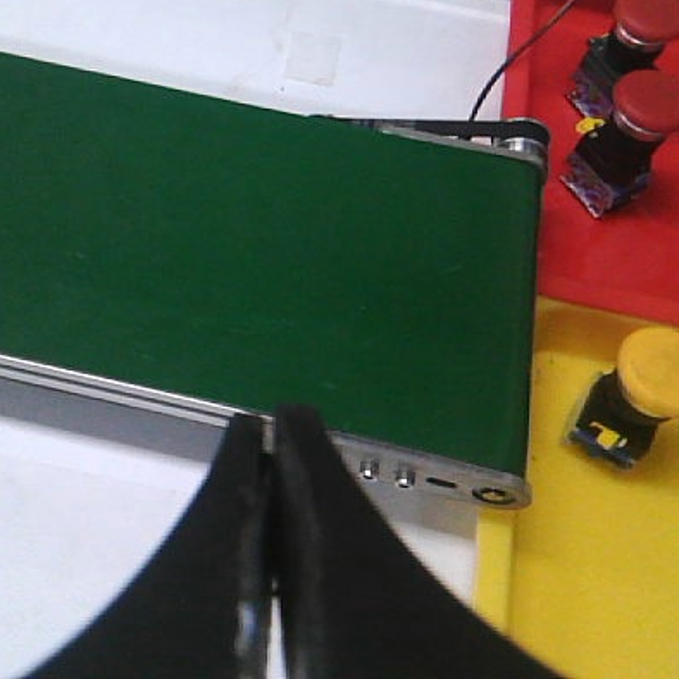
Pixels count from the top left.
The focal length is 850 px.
To put the yellow tray @ (654,571) where the green conveyor belt @ (250,257) is, should it go right or left in the photo?
Answer:
Left
The yellow button @ (669,376) doesn't move. Which way, right or left, does the green conveyor belt @ (250,257) need to travel in the image to reach it?
Answer:
Right
Holding the gripper in place, would the red tray @ (626,261) need a rightward shift to come in line with it?
Answer:
No
